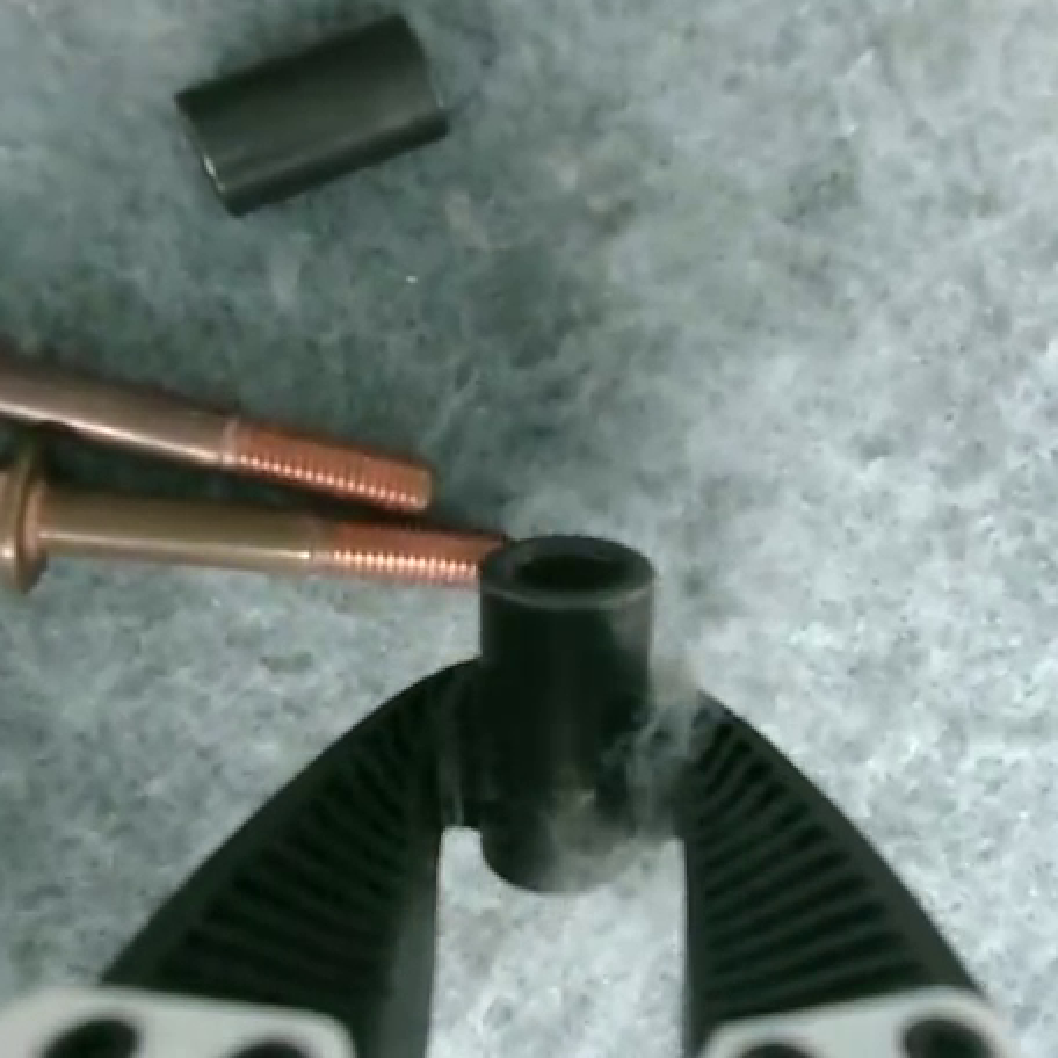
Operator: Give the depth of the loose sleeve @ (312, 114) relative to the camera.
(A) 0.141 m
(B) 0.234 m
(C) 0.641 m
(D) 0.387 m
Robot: A
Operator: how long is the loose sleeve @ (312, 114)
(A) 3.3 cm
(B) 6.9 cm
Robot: A
